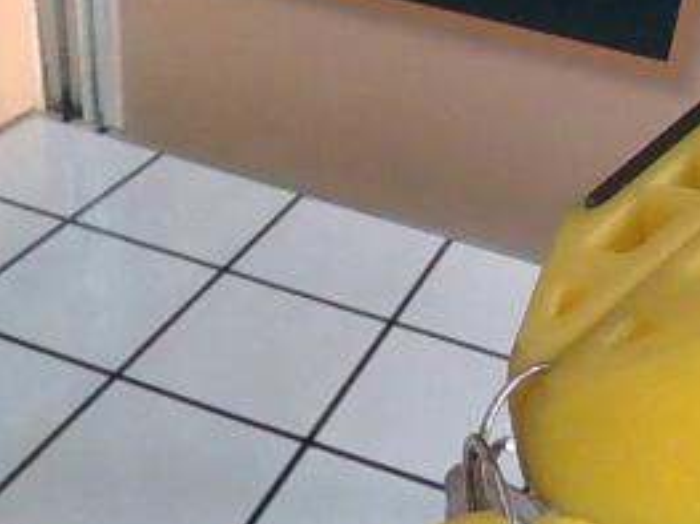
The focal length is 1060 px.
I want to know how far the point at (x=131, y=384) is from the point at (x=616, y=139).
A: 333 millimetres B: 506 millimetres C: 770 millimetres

A

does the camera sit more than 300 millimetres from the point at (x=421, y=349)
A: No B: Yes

B

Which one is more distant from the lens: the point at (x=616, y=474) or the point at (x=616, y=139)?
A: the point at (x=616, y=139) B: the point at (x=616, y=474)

A

